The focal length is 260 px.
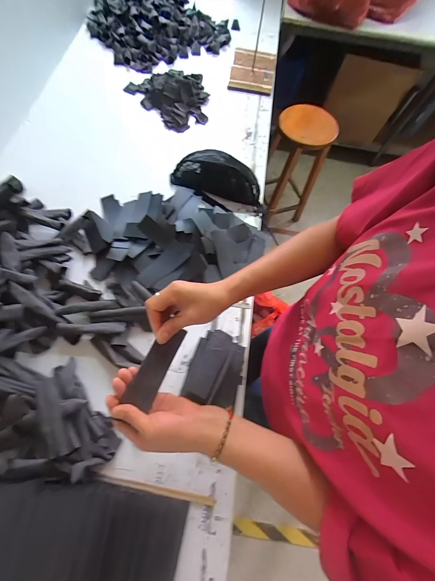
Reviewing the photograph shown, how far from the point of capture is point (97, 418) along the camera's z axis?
557 mm

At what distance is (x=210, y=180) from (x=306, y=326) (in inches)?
24.05

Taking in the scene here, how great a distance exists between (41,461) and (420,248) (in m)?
0.68

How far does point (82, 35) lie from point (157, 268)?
3.924 ft

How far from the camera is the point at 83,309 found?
2.015 ft

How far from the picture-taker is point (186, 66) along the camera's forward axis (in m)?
1.11

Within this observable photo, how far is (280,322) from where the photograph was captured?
495mm

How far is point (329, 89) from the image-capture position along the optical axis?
171.8 centimetres

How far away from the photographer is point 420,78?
1501 mm

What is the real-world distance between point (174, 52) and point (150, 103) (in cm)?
33.2

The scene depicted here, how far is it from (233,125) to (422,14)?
1285 millimetres

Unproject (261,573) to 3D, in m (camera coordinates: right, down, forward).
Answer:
(0.187, 1.219, 1.128)

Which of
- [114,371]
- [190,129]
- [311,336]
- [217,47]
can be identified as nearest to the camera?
[311,336]

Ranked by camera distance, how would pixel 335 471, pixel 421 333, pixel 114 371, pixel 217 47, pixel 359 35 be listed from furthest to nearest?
pixel 359 35 → pixel 217 47 → pixel 114 371 → pixel 335 471 → pixel 421 333

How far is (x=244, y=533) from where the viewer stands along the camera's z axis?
1141mm

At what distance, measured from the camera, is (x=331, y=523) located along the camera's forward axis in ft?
0.91

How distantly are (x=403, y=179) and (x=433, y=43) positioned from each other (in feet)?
5.88

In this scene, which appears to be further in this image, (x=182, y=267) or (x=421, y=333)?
(x=182, y=267)

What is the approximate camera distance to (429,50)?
55.44 inches

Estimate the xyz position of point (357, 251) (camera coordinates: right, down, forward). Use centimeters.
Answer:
(16.3, -4.6, 30.8)

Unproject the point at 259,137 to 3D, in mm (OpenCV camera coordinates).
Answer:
(155, -571, 964)

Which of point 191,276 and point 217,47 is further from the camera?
point 217,47

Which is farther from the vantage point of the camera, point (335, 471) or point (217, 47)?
point (217, 47)
